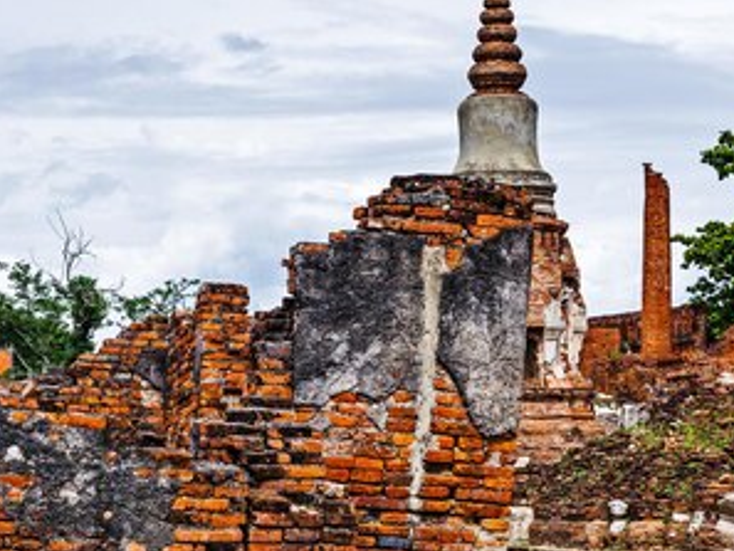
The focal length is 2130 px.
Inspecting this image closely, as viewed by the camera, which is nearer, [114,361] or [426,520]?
[426,520]

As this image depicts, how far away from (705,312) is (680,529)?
1981cm

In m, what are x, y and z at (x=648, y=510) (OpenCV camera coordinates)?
(2.77, 2.31, 21.15)

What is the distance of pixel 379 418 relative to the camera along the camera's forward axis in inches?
341

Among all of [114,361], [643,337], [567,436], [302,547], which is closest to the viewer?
[302,547]

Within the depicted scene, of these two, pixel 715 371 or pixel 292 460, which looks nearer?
pixel 292 460

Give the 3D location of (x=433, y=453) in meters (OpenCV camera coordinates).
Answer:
(0.27, 0.73, 8.71)

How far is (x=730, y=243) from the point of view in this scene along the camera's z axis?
38.7 m

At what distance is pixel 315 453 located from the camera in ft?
27.7

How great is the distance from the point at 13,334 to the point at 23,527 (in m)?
40.5

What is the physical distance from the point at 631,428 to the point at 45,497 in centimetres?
1745

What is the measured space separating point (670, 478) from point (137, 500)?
14298mm

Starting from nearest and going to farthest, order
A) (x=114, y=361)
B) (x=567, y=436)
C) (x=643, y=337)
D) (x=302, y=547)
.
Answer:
1. (x=302, y=547)
2. (x=114, y=361)
3. (x=567, y=436)
4. (x=643, y=337)

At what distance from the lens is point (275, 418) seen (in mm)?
8466

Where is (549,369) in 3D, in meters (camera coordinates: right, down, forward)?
(2.30, 1.18, 26.97)

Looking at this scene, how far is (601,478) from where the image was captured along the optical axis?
2238 centimetres

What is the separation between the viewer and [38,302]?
4747 cm

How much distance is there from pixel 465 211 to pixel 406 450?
102 centimetres

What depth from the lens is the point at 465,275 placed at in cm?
882

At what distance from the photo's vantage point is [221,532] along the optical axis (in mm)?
7899

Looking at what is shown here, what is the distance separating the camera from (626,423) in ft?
91.7

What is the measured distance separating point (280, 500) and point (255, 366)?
80 centimetres

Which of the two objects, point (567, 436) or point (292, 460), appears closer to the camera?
point (292, 460)
